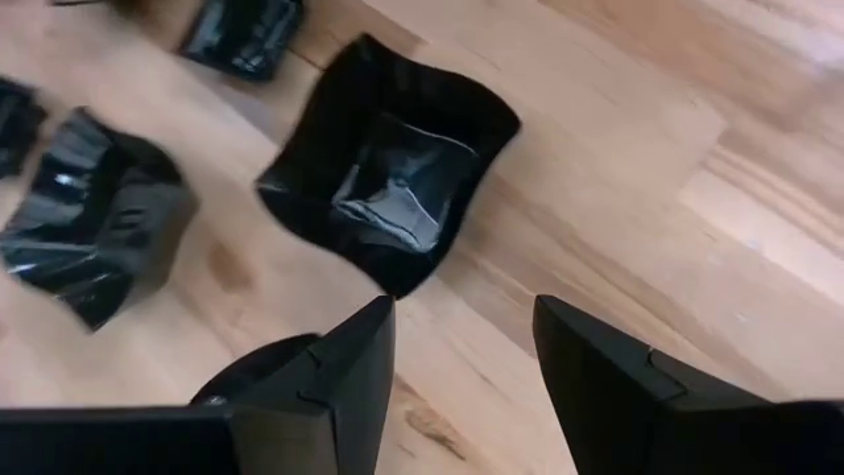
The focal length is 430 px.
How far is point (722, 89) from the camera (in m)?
0.176
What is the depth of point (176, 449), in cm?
3.5
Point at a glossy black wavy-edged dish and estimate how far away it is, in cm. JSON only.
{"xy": [367, 186], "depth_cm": 20.5}
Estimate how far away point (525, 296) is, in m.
0.183
